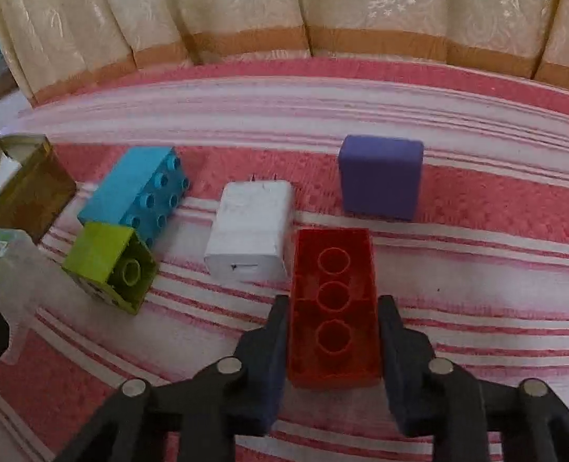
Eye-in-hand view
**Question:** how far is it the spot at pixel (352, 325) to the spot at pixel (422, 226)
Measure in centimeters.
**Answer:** 7.4 centimeters

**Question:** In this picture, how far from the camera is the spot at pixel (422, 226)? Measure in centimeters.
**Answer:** 15.4 centimeters

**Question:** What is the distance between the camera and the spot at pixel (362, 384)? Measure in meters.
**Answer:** 0.102 meters

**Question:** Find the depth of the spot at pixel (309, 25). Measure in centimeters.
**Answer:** 30.5 centimeters

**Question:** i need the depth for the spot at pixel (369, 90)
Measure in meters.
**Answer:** 0.255 meters

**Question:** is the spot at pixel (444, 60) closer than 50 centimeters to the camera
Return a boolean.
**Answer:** True

